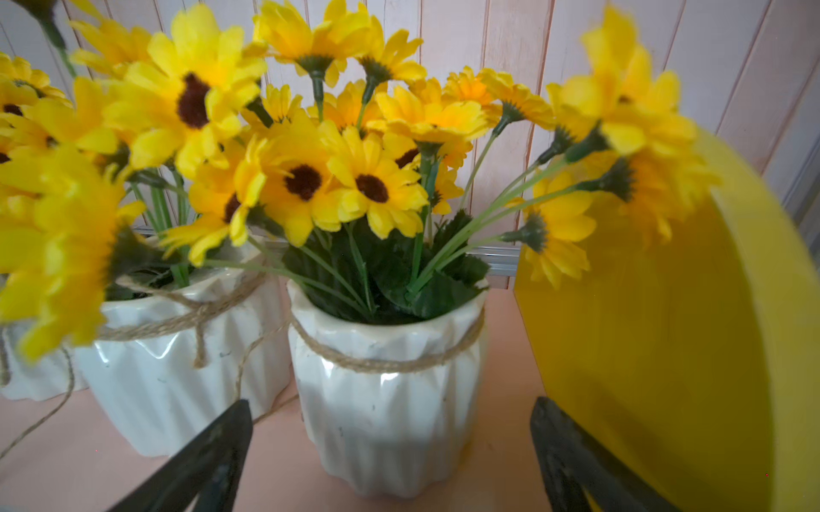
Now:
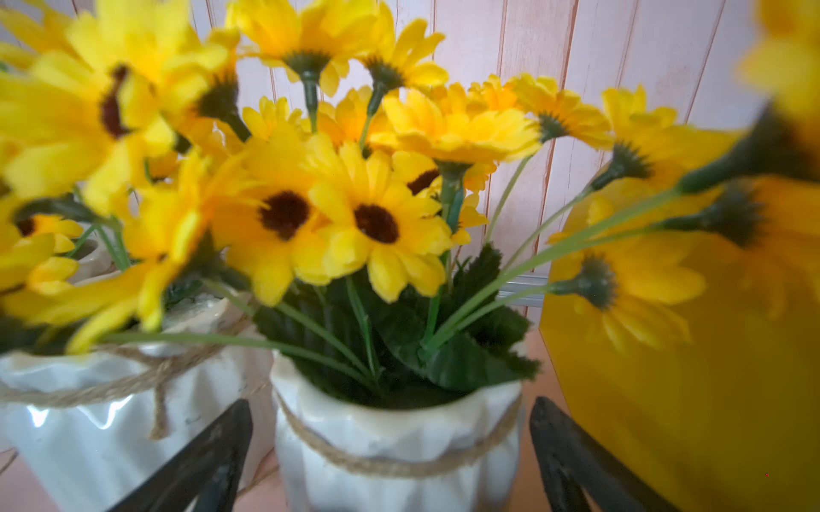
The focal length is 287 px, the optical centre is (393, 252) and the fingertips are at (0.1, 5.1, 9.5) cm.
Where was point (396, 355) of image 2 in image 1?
[388, 297]
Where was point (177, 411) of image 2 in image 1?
[213, 346]
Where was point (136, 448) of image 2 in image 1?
[182, 373]
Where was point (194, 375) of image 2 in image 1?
[224, 319]
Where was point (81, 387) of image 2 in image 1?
[140, 324]
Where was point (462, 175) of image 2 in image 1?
[436, 152]
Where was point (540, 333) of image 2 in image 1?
[513, 294]
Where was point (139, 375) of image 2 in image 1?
[184, 315]
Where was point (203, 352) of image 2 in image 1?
[230, 300]
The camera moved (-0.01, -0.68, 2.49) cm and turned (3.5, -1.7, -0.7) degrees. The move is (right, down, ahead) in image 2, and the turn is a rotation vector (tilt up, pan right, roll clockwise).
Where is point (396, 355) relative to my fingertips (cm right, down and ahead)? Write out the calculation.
In image 1: (388, 297)
Lens distortion: small, but non-square pixels can throw off triangulation
Estimated depth ≈ 8.2 cm
Right of the camera ≈ 0.1 cm
Down from the camera ≈ 2.8 cm
Offset = (right, down, depth) − fingertips = (0.1, 2.8, 8.2) − (0.1, 5.1, 9.5) = (0.0, -2.3, -1.3) cm
Is that point where the fingertips would close? no
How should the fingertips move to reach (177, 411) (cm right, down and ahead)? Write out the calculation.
In image 1: (213, 346)
Lens distortion: small
Corrected for the turn = (213, 346) rotated by (-3.5, 1.7, 0.7) degrees = (220, 362)
Parallax in y = 362 − 411 = -49 px
Pixels from centre = 362 − 252 = 110 px
Depth = (focal length × move down − pixels from centre × move ahead) / parallax = (287 × (-0.68) − 110 × 2.49) / (-49) = (-195.16 − 273.9) / (-49) = -469.06 / (-49) = 9.6 cm
Right of the camera ≈ -7.2 cm
Down from the camera ≈ 5.0 cm
Offset = (right, down, depth) − fingertips = (-7.2, 5.0, 9.6) − (0.1, 5.1, 9.5) = (-7.3, -0.1, 0.1) cm
Is that point where the fingertips would close? no
